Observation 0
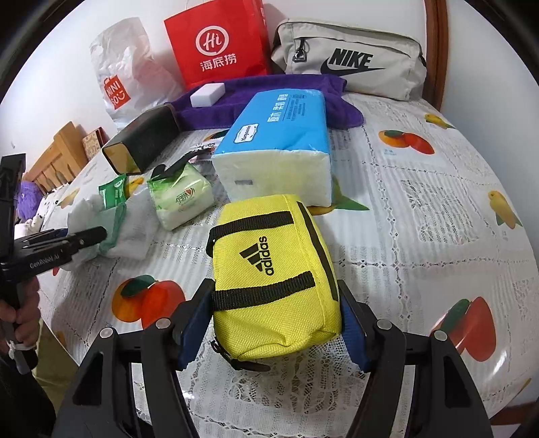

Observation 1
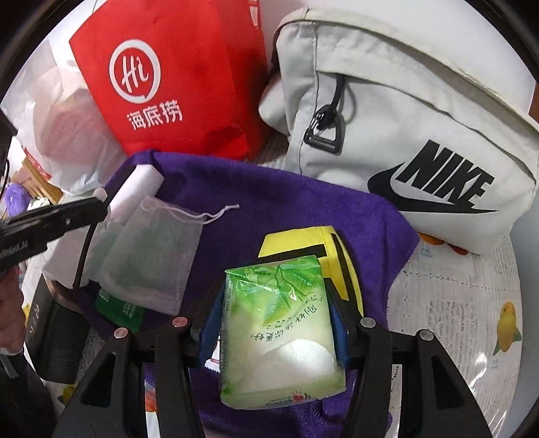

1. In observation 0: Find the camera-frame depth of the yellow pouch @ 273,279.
Approx. 10.5 cm.
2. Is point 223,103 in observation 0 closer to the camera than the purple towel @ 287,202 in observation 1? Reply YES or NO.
NO.
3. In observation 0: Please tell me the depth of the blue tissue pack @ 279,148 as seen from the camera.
Approx. 13.3 cm.
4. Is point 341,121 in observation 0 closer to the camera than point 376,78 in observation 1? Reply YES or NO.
NO.
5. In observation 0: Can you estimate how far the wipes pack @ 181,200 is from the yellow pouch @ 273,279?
Approx. 10.7 cm.
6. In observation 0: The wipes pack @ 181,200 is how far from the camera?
Approx. 16.0 cm.
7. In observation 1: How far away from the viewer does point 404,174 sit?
Approx. 13.2 cm.
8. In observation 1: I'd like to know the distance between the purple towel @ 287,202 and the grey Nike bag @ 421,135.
Approx. 13.2 cm.
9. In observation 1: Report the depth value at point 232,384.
Approx. 7.3 cm.
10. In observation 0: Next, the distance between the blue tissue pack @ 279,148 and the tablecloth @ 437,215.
Approx. 15.2 cm.
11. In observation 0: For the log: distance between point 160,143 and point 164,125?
Approx. 3.3 cm.
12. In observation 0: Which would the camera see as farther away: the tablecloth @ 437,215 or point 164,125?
Point 164,125.
